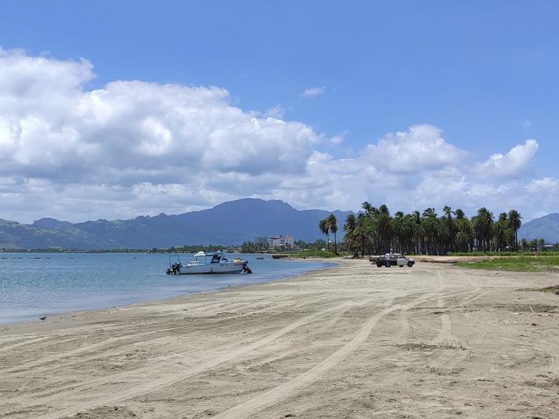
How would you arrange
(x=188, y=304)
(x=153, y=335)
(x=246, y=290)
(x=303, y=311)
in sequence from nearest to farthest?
1. (x=153, y=335)
2. (x=303, y=311)
3. (x=188, y=304)
4. (x=246, y=290)

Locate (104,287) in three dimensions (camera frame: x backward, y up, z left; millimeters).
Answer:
(-53384, -7317, 16278)

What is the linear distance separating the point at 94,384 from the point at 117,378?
0.56 metres

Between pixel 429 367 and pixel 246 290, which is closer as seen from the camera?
pixel 429 367

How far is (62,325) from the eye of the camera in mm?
21160

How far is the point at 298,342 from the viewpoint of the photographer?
617 inches

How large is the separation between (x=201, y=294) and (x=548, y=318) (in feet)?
83.8

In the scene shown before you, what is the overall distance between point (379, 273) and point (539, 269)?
1569cm

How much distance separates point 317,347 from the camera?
580 inches

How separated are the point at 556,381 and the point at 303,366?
4.47 meters

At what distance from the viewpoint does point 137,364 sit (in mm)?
12552

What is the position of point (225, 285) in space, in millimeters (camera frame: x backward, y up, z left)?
(-57282, -7428, 5326)

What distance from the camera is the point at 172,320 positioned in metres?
22.1

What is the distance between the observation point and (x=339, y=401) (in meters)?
9.35

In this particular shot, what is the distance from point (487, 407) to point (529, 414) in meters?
0.55

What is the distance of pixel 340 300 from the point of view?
29.5m

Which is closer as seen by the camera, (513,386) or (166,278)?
(513,386)

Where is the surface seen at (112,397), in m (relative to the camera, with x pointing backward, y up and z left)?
(-9.59, -3.13, 2.77)

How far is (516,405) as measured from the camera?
9128mm

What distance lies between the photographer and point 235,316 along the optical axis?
910 inches

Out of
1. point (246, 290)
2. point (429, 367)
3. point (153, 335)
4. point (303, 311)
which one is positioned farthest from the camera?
point (246, 290)

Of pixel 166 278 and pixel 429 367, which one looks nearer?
pixel 429 367

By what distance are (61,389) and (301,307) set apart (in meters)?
16.8
